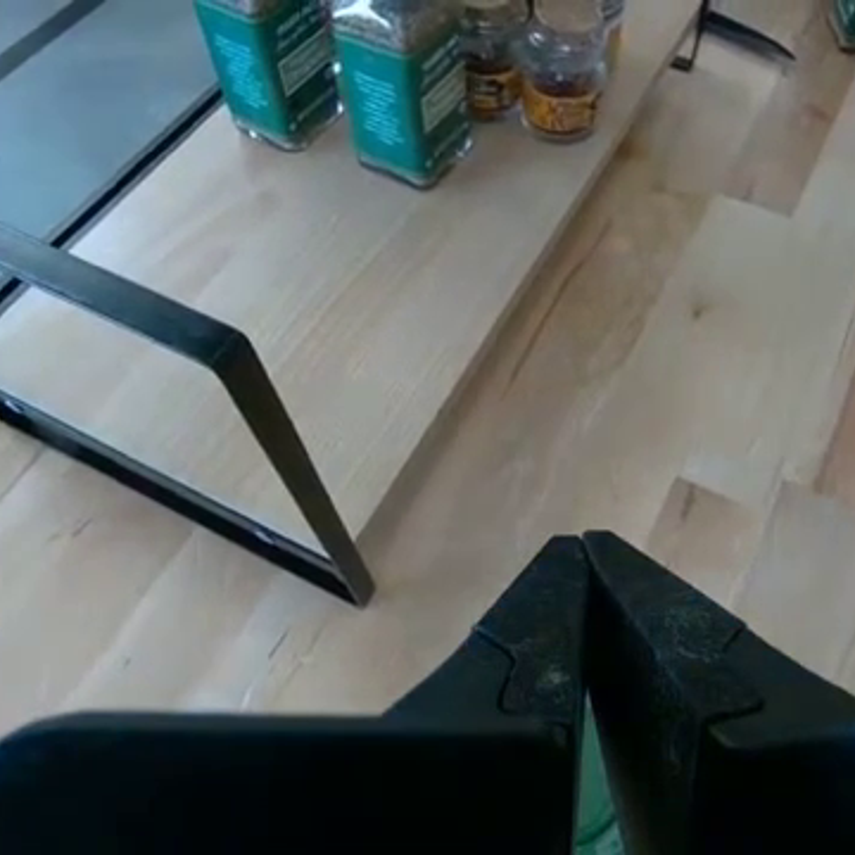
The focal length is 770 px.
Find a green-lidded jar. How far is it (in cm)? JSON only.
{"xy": [393, 143], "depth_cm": 35.7}
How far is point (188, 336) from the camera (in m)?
0.162
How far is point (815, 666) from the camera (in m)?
0.303
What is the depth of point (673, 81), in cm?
48.8
